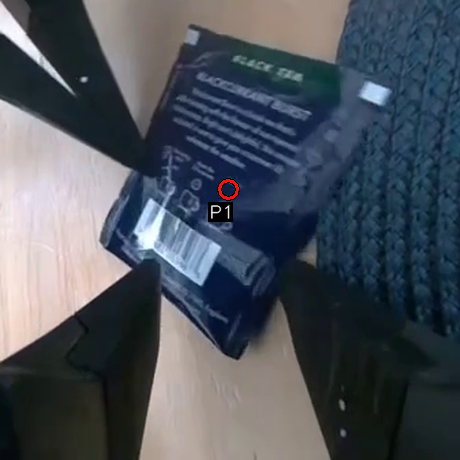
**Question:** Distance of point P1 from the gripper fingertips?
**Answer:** approximately 26 millimetres

